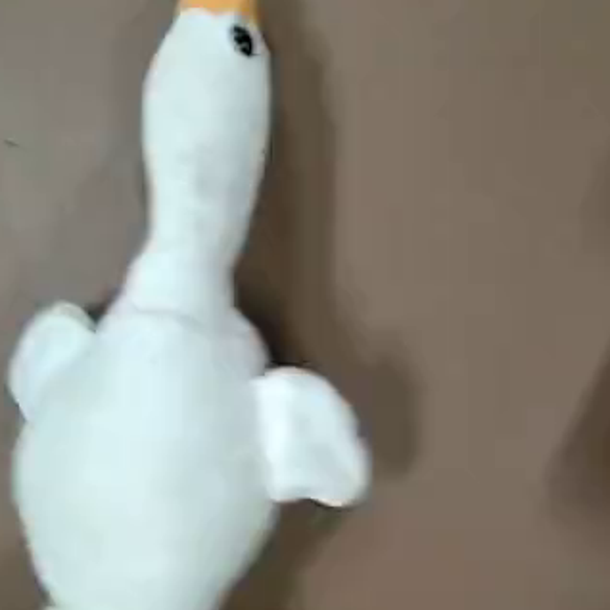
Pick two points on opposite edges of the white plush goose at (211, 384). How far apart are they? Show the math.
Physical span ≈ 14.9 cm
Edge pixels: (36, 315), (364, 446)
Span in pixels = √((364 - 36)² + (446 - 315)²) = 353 px
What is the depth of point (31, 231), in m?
0.330
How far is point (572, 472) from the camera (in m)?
0.353
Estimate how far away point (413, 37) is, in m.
0.309
